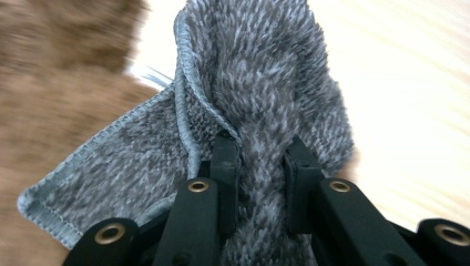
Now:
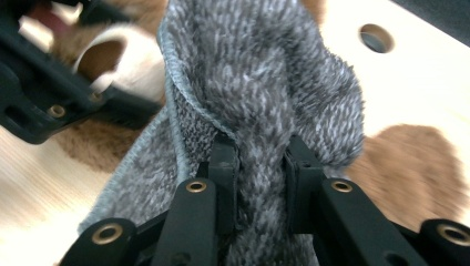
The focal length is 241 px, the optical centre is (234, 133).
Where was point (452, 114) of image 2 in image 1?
[411, 53]
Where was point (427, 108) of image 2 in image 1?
[380, 50]
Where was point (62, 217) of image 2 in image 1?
out of view
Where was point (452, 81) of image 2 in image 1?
[411, 14]
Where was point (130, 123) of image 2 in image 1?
moved
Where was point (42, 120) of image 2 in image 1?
moved
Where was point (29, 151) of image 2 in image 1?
out of view
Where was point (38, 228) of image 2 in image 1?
out of view
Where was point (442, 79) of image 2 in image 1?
[399, 14]
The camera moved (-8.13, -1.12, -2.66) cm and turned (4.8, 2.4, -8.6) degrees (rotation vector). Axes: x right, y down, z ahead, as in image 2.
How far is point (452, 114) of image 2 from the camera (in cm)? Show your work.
Same point in image 1: (411, 53)
Lens distortion: small
With the camera's turn undone = (411, 53) rotated by (-4.8, -2.4, 8.6) degrees = (401, 102)
Shift in x = 401 − 452 = -51 px
Pixels from centre = 401 − 234 = 167 px
Depth = (focal length × move right − pixels from centre × move ahead) ÷ shift = (241 × (-8.13) − 167 × (-2.66)) ÷ (-51) = (-1959.33 − (-444.22)) ÷ (-51) = -1515.11 ÷ (-51) = 29.7 cm
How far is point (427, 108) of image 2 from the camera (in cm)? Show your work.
Same point in image 1: (380, 50)
Lens distortion: small
With the camera's turn undone = (380, 50) rotated by (-4.8, -2.4, 8.6) degrees = (372, 94)
Shift in x = 372 − 427 = -55 px
Pixels from centre = 372 − 234 = 138 px
Depth = (focal length × move right − pixels from centre × move ahead) ÷ shift = (241 × (-8.13) − 138 × (-2.66)) ÷ (-55) = (-1959.33 − (-367.08)) ÷ (-55) = -1592.25 ÷ (-55) = 28.9 cm
